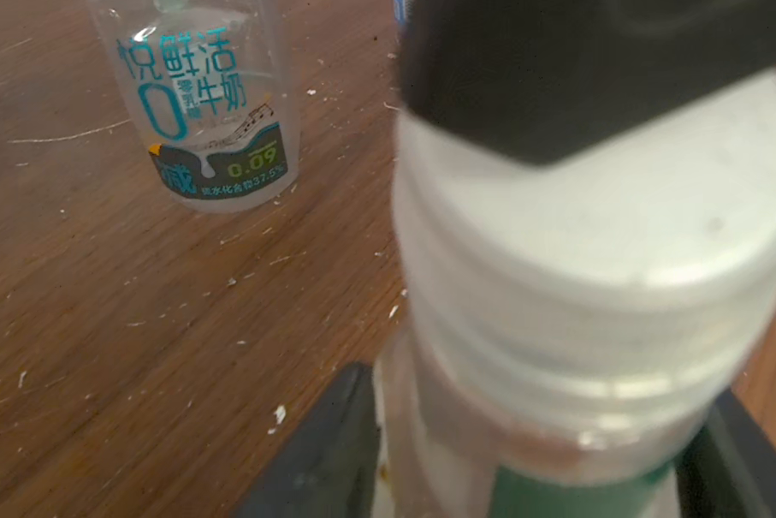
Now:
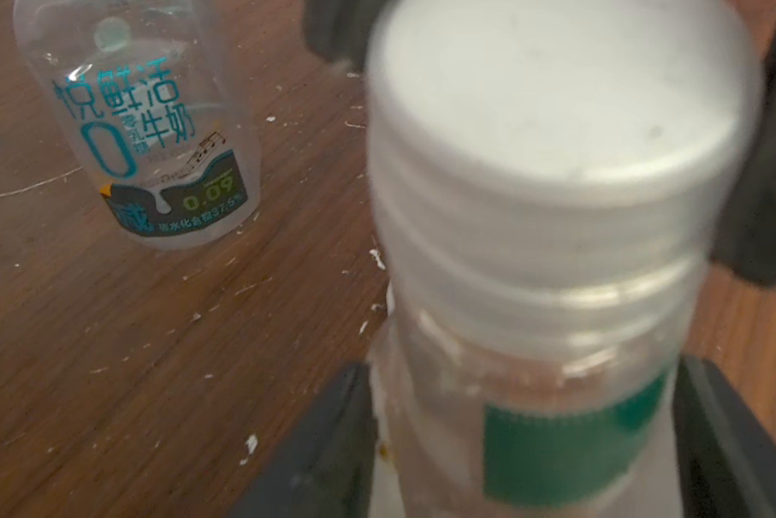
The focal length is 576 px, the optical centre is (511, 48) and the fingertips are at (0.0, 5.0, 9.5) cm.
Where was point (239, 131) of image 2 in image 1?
[283, 102]
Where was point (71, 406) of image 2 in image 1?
[109, 356]
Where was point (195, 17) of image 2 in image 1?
out of view
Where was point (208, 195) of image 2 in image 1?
[251, 164]
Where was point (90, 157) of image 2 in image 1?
[144, 117]
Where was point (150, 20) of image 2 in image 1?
out of view
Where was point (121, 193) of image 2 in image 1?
[170, 154]
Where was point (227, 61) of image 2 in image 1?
[277, 32]
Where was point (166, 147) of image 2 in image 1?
[217, 114]
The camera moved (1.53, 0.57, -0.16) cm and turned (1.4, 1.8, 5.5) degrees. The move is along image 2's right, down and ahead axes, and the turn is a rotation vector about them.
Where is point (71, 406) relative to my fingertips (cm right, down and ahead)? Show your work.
In image 1: (109, 356)
Lens distortion: small
Without the rotation = (109, 356) rotated by (-1.4, -1.8, -5.5) degrees = (109, 421)
Disparity in x = 109 - 71 = 38 px
Pixels from centre = 109 - 511 = -402 px
Depth = (focal length * move right - pixels from centre * move ahead) / disparity = (576 * 1.53 - (-402) * (-0.16)) / 38 = (881.28 - 64.32) / 38 = 816.96 / 38 = 21.5 cm
Right of the camera ≈ -16.6 cm
Down from the camera ≈ 12.4 cm
From the fingertips = (right, down, depth) - fingertips = (-16.6, 12.4, 21.5) - (0.0, 5.0, 9.5) = (-16.6, 7.4, 12.0) cm
Between the fingers? no
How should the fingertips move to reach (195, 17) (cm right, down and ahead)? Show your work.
In image 1: out of view, so can't triangulate
Depth by eye ≈ 23.3 cm
Right of the camera = (x - centre x) * depth / focal length = (195 - 511) * 23.3 / 576 = -12.8 cm
Down from the camera = (y - centre y) * depth / focal length = (17 - 48) * 23.3 / 576 = -1.3 cm
From the fingertips = (right, down, depth) - fingertips = (-12.8, -1.3, 23.3) - (0.0, 5.0, 9.5) = (-12.8, -6.3, 13.8) cm
Between the fingers? no
